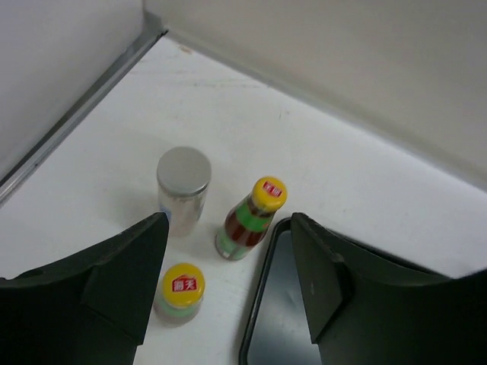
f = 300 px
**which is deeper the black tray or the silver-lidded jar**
the black tray

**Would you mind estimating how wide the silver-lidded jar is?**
around 5.2 centimetres

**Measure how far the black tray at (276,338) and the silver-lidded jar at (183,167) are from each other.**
around 26.6 centimetres

